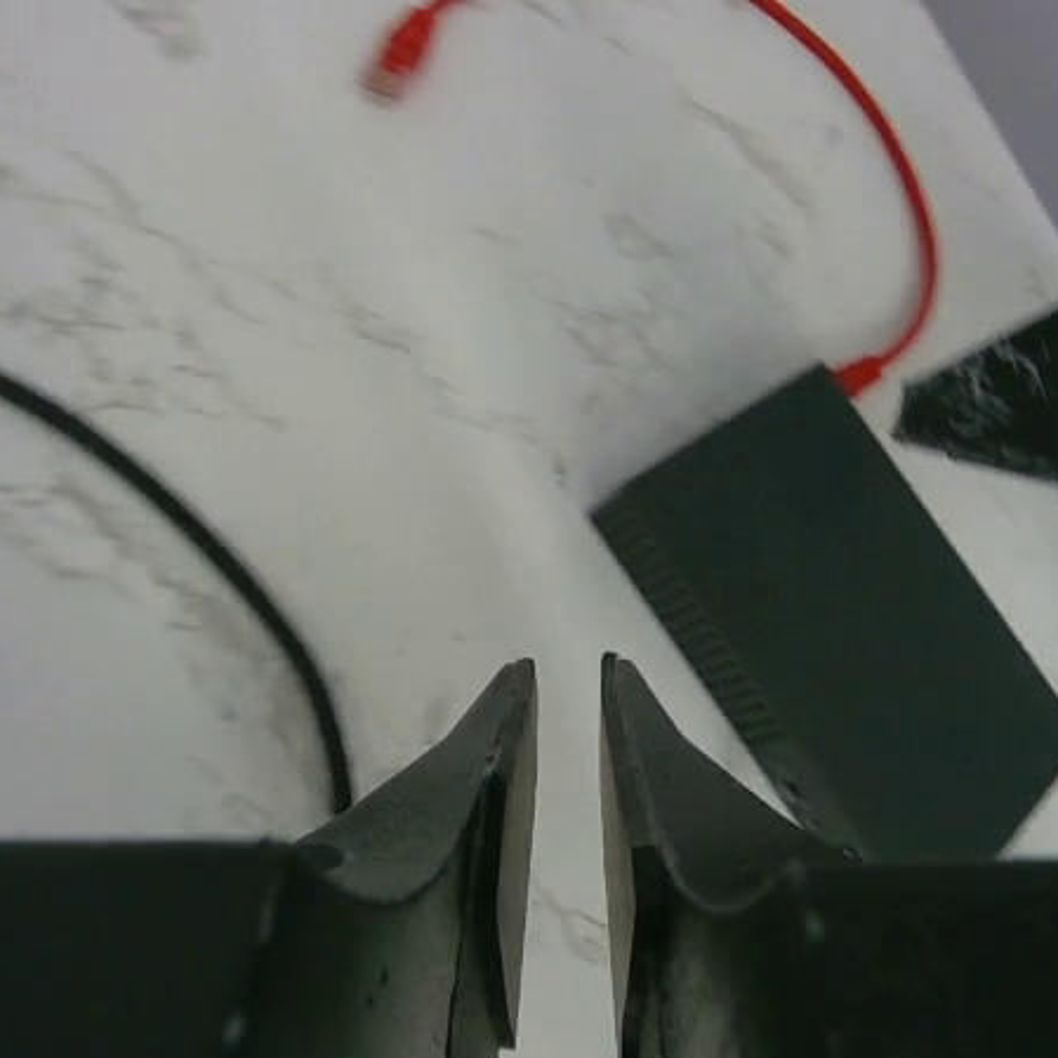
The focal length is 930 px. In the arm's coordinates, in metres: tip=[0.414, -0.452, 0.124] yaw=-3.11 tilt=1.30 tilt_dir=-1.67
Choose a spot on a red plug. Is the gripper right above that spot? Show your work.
Red plug: at (406, 48)
Where the gripper would land: (405, 785)
Error right in the image: about -0.021 m
Error up in the image: about 0.236 m
Image right, in the arm's axes = (cos(yaw), sin(yaw)) = (cos(-3.11), sin(-3.11)) = (-1.000, -0.032)
Image up, in the arm's axes = (-sin(yaw), cos(yaw)) = (0.032, -1.000)
Move = error right * image right + error up * image up = -0.021 * (-1.000, -0.032) + 0.236 * (0.032, -1.000) = (0.029, -0.235) m
Goal = tip + move = (0.414, -0.452) + (0.029, -0.235) = (0.443, -0.687) m
Length of the move = sqrt(0.029^2 + (-0.235)^2) = 0.237 m
Lined up (within 0.02 m)? 0.237 >= 0.02, so no
